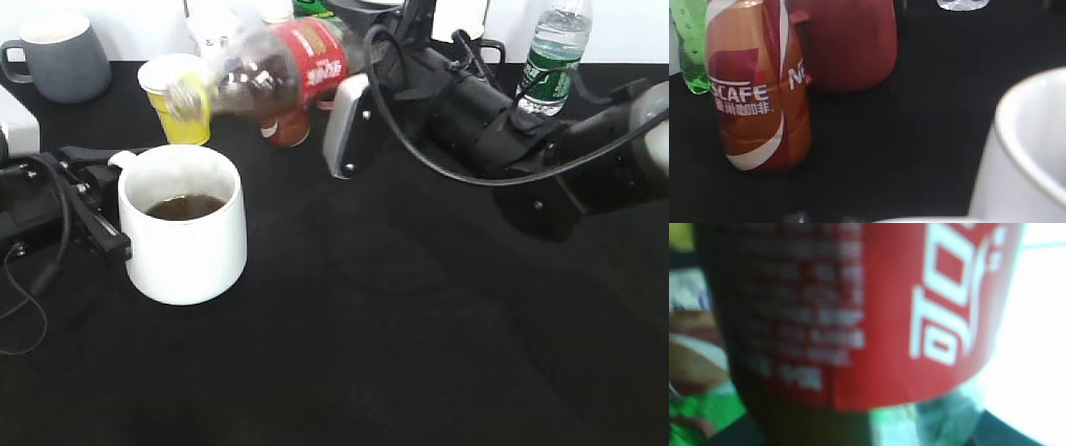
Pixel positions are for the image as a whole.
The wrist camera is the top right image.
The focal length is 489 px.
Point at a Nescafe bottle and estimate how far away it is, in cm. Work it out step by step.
Position in the image: (756, 57)
Endpoints: (706, 40), (781, 25)
Apparent span = √((781 - 706)² + (40 - 25)²) = 76 px
Physical span ≈ 4.2 cm
Depth = focal length · physical span / apparent span = 489 · 4.2 / 76 = 27.0 cm
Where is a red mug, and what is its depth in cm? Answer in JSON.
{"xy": [844, 21], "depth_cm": 34.6}
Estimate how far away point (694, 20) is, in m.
0.361
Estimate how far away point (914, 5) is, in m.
0.527
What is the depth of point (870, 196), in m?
0.264
